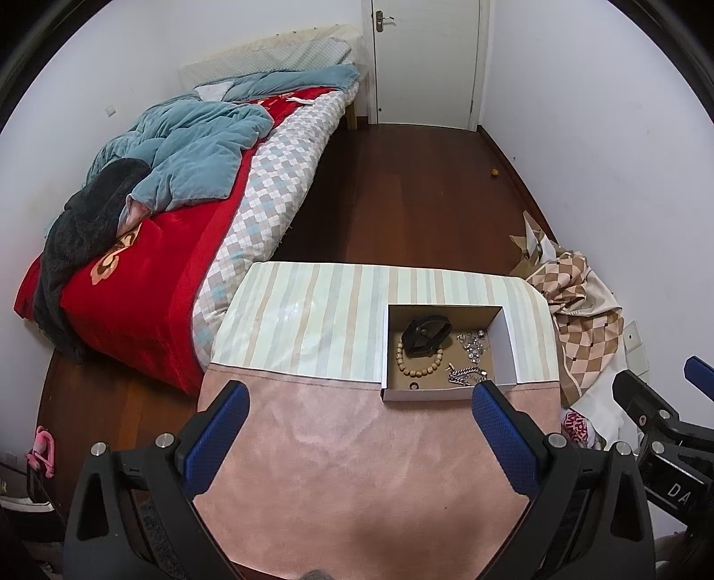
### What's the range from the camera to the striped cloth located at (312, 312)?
It's about 46.2 centimetres away.

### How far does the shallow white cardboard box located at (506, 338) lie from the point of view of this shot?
Depth: 34.9 centimetres.

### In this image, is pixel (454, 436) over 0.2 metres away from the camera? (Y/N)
Y

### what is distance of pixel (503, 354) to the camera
Looks like 35.8 centimetres.

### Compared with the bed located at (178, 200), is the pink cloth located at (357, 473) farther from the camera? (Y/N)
N

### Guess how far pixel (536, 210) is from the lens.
Roughly 120.1 centimetres from the viewpoint.

